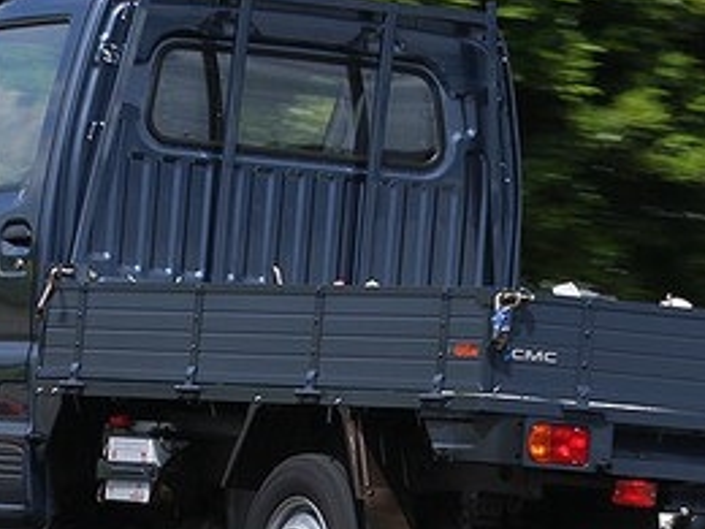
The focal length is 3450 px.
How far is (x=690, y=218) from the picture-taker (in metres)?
19.7

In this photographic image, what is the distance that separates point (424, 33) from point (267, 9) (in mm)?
754

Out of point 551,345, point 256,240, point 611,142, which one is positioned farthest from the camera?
point 611,142

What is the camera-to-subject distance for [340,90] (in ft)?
45.2

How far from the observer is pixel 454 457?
37.4 feet

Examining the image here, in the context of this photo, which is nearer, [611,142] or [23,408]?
[23,408]

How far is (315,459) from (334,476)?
0.15 meters

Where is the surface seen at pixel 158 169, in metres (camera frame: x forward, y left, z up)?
(13.39, 0.75, 0.37)

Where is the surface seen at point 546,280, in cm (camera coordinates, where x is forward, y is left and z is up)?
(1944, -109, -9)

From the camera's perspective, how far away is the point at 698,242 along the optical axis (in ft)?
65.1

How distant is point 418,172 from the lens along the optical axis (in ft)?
45.6

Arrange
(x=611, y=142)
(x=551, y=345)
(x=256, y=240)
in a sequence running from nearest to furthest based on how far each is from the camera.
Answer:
1. (x=551, y=345)
2. (x=256, y=240)
3. (x=611, y=142)

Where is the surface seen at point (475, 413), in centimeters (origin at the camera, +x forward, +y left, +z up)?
(1122, -40, -48)

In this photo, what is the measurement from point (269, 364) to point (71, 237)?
1464mm

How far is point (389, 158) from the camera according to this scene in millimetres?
13823

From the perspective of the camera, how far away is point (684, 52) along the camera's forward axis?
62.6ft

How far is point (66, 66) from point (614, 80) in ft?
20.3

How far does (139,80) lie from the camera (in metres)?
13.3

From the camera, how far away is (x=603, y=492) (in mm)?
11773

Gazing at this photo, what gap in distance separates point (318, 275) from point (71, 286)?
3.98 feet

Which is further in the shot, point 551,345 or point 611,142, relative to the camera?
point 611,142

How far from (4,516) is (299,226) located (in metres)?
1.64
